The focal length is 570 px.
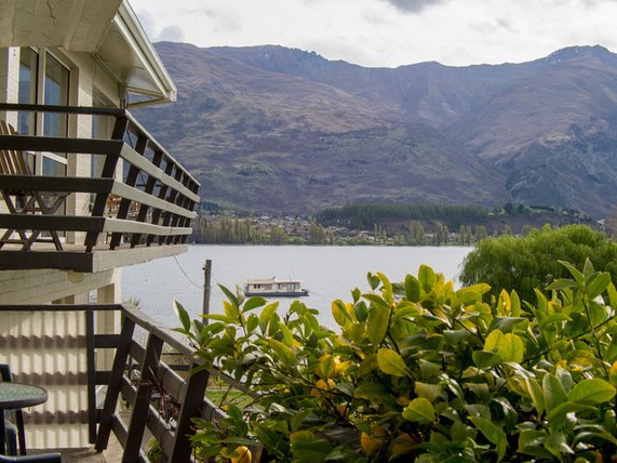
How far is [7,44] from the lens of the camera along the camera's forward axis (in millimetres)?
2707

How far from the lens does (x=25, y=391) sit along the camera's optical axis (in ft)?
7.17

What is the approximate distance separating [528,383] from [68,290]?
24.4 ft

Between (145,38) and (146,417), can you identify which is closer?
(146,417)

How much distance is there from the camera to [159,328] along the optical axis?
225 centimetres

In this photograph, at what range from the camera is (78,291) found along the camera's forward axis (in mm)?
7654

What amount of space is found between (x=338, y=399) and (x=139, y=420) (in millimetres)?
1910

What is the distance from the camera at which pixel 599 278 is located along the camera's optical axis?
881 mm

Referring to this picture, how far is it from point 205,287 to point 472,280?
55.1ft

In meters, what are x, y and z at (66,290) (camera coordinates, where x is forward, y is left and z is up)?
(7.16, 3.07, -0.75)

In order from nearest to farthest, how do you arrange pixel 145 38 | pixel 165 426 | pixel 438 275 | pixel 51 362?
pixel 438 275
pixel 165 426
pixel 51 362
pixel 145 38

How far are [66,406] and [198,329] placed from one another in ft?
10.4

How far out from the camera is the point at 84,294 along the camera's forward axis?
8.21m

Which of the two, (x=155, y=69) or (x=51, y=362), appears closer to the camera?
(x=51, y=362)

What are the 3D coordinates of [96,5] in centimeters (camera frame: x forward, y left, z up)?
(278, 104, 111)

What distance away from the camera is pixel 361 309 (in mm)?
936

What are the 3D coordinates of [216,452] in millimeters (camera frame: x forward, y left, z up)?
(974, 157, -379)

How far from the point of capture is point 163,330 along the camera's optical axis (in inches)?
85.2

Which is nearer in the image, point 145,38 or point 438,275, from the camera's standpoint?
point 438,275

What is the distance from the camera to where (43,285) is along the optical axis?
626 centimetres

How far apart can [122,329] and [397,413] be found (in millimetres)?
2686

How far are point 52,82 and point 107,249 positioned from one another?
142 inches

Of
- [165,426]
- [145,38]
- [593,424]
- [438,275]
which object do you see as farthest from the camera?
[145,38]
